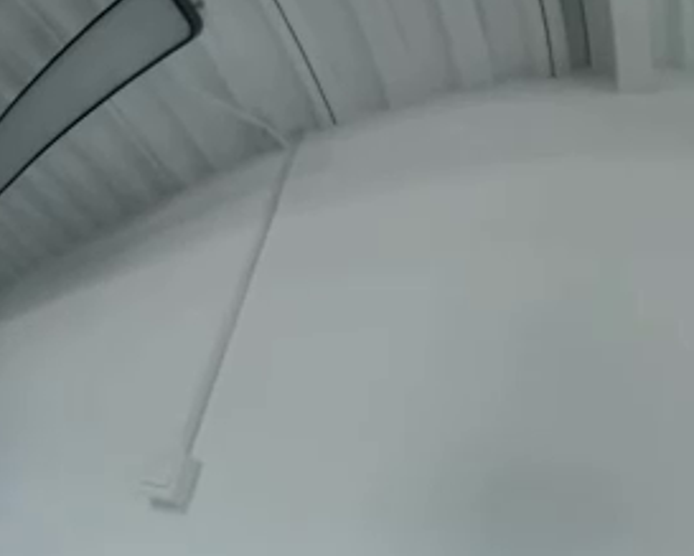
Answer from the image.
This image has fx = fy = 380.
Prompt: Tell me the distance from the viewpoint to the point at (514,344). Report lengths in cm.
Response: 57.4 cm

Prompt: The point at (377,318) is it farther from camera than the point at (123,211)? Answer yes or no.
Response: no

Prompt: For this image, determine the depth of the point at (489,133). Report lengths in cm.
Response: 107.2 cm

